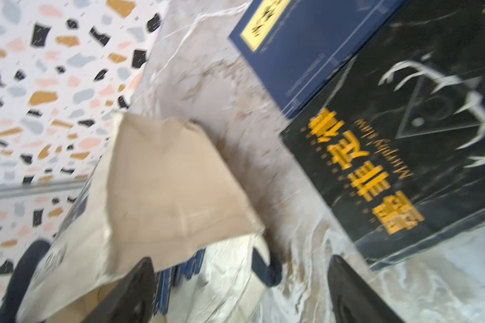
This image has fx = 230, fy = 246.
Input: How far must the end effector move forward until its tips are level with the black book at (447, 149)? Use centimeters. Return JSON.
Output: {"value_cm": 8.2}
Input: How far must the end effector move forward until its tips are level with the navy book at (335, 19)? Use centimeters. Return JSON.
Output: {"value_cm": 16.5}
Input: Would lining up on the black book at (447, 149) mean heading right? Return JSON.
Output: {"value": true}
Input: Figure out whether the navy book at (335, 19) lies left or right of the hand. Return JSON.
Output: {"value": "right"}
